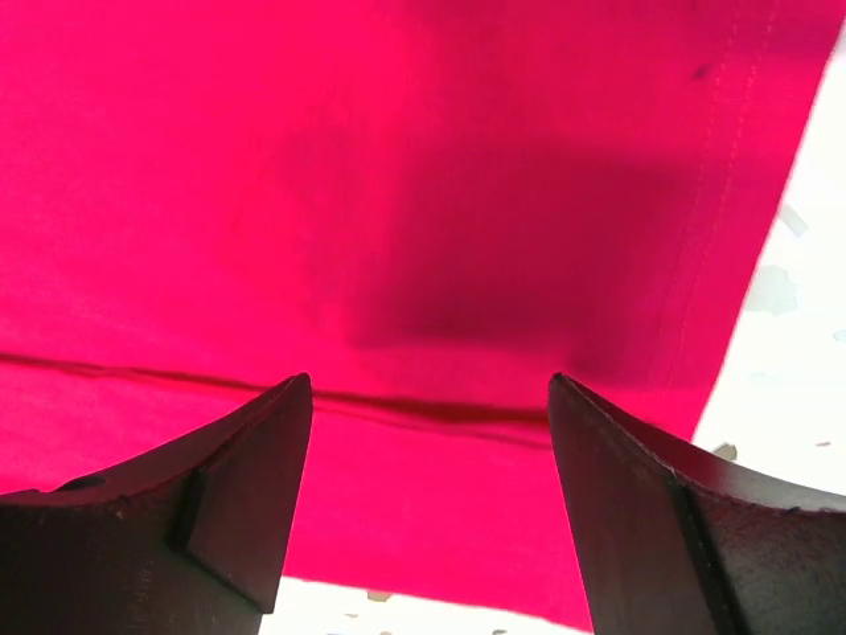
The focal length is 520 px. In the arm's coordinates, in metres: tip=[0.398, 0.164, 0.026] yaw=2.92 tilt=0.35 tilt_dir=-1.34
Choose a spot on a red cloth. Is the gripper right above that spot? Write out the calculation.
Red cloth: pixel (432, 204)
Spot straight below the gripper: (437, 355)
Gap right in the image: about -0.001 m
Gap up in the image: about 0.049 m
Image right, in the arm's axes = (cos(yaw), sin(yaw)) = (cos(2.92), sin(2.92)) = (-0.976, 0.220)
Image up, in the arm's axes = (-sin(yaw), cos(yaw)) = (-0.220, -0.976)
Move = gap right * image right + gap up * image up = -0.001 * (-0.976, 0.220) + 0.049 * (-0.220, -0.976) = (-0.010, -0.048) m
Goal = tip + move = (0.398, 0.164) + (-0.010, -0.048) = (0.388, 0.116) m
Distance to move = sqrt((-0.010)^2 + (-0.048)^2) = 0.049 m
Lined up (within 0.02 m)? 0.049 >= 0.02, so no
